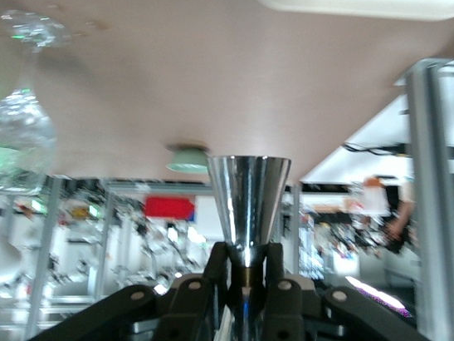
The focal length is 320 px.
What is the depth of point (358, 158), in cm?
107.1
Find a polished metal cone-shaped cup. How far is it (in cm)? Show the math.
Position in the image: (249, 183)
Edge pixels: (246, 266), (249, 156)
Span in pixels = √((249 − 246)² + (266 − 156)²) = 110 px
Physical span ≈ 4.8 cm
Distance from the camera = focal length × physical span ÷ span in pixels = 320 × 4.8 ÷ 110 = 14.0 cm
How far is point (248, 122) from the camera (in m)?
0.714
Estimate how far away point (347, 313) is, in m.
0.101
